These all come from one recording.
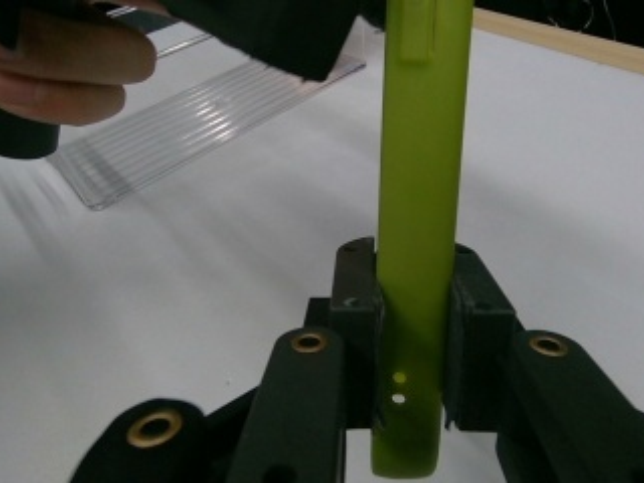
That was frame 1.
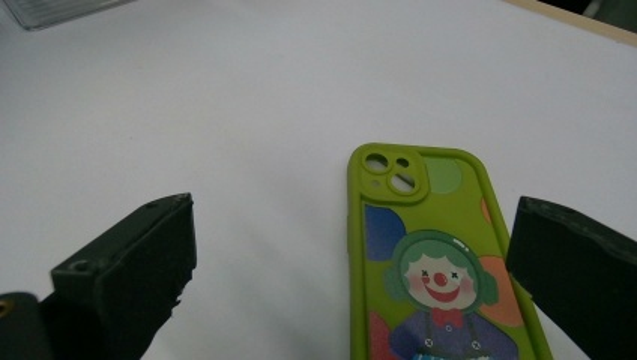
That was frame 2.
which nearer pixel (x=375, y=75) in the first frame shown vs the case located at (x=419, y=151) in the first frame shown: the case located at (x=419, y=151) in the first frame shown
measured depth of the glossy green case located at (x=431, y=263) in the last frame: 14.2cm
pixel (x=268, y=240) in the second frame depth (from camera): 15.7cm
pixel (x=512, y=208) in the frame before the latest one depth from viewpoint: 24.0cm
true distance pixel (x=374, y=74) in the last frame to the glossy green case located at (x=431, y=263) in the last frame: 15.6cm
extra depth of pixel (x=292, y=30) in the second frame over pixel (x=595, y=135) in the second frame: 6.7cm
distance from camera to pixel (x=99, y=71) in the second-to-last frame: 15.9cm
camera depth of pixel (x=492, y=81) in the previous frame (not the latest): 33.7cm
